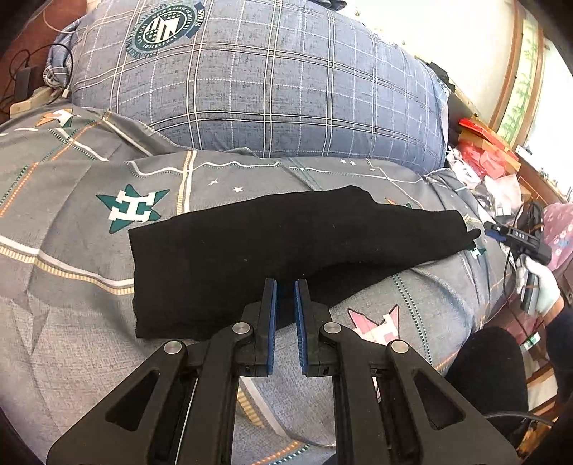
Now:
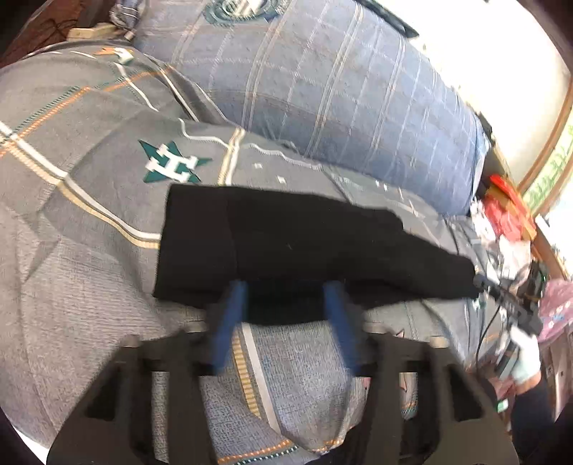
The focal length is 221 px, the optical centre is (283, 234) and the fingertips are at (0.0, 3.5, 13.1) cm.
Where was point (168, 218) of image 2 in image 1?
[132, 263]
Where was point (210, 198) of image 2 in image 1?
[165, 231]
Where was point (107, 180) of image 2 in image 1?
[76, 242]
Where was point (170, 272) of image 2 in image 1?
[143, 313]
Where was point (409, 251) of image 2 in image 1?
[382, 225]
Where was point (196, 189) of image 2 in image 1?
[151, 227]
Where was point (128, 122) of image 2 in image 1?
[82, 182]
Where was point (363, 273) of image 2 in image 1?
[332, 263]
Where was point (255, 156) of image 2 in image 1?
[210, 173]
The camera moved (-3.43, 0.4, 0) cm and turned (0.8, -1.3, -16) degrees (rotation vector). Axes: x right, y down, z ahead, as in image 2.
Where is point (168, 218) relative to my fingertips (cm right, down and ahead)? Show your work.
In image 1: (132, 263)
Lens distortion: too large to triangulate
Depth by eye ~ 16.1 cm
Right of the camera ~ -9.3 cm
Down from the camera ~ -1.3 cm
Offset = (right, down, depth) - fingertips = (-9.3, -1.3, 16.1) - (0.0, 3.5, 13.1) = (-9.3, -4.8, 3.0) cm
Is that point where the fingertips would close? no
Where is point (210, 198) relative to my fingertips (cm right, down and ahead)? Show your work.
In image 1: (165, 231)
Lens distortion: too large to triangulate
Depth by eye ~ 18.6 cm
Right of the camera ~ -6.5 cm
Down from the camera ~ -3.2 cm
Offset = (right, down, depth) - fingertips = (-6.5, -3.2, 18.6) - (0.0, 3.5, 13.1) = (-6.5, -6.7, 5.5) cm
Is that point where the fingertips would close? no
